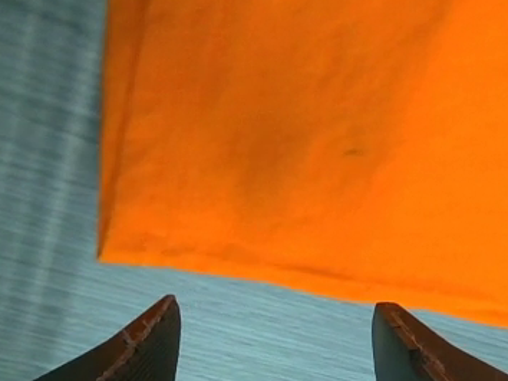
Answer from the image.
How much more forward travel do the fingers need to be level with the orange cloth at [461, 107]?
2.8in.

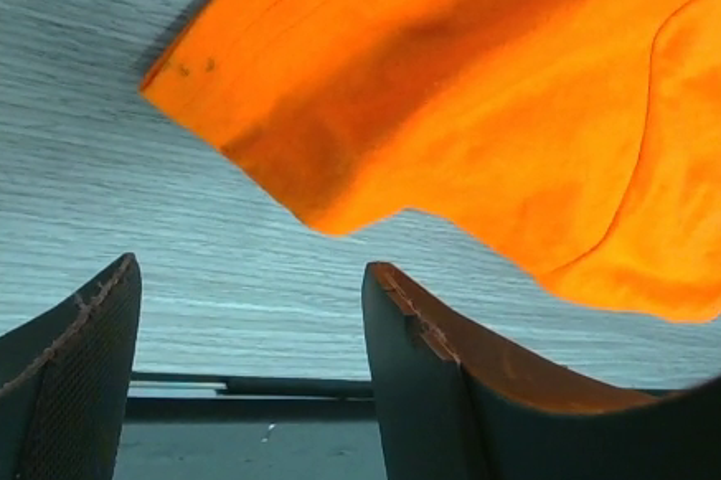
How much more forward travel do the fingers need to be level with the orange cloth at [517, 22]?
3.0in.

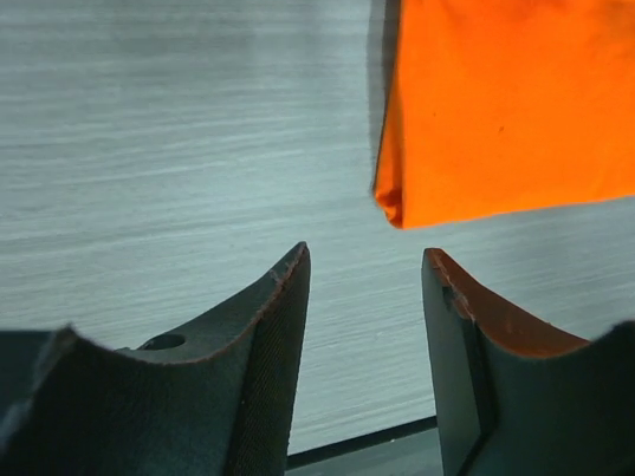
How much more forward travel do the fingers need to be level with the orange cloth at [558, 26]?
5.3in.

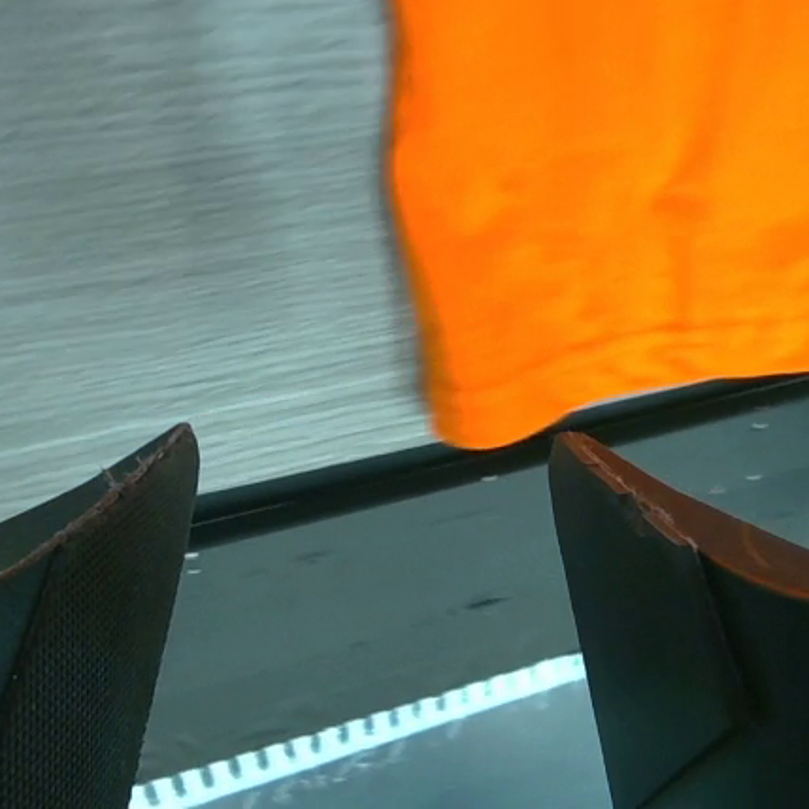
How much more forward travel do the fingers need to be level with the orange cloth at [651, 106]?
4.7in.

